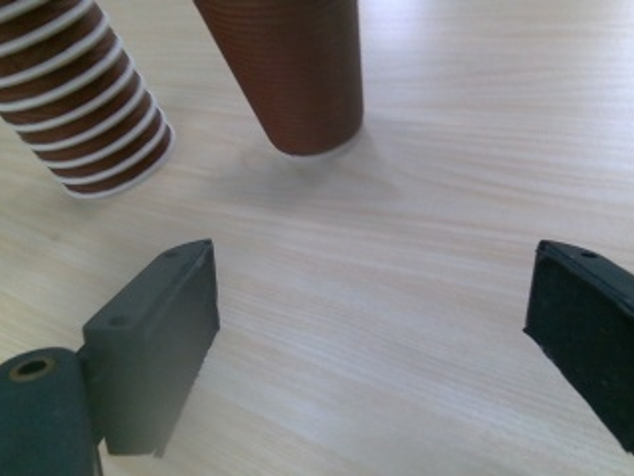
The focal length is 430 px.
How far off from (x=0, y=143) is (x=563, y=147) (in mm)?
442

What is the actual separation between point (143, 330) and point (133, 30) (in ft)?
1.73

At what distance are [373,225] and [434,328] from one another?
0.216ft

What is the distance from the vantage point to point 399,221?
220mm

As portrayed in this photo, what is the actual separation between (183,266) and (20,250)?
0.25 metres

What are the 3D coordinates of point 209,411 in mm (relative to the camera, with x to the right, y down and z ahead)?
(-45, 72, 179)

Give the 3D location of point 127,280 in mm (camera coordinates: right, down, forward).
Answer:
(-103, 23, 237)

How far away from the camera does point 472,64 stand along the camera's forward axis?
11.61 inches

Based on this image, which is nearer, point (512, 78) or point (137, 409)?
point (137, 409)

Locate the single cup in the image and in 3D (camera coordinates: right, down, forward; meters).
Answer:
[298, 76], at (-0.009, -0.082, 0.220)

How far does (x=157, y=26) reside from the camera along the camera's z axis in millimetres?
486

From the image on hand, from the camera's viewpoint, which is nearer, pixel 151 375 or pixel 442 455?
pixel 151 375

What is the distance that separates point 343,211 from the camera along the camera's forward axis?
9.21 inches

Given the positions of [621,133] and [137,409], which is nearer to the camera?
[137,409]

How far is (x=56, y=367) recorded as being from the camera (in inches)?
2.45

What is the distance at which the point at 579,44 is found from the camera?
0.915 feet

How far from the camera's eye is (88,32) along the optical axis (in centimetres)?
24.8

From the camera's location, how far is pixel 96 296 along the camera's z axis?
0.24 metres
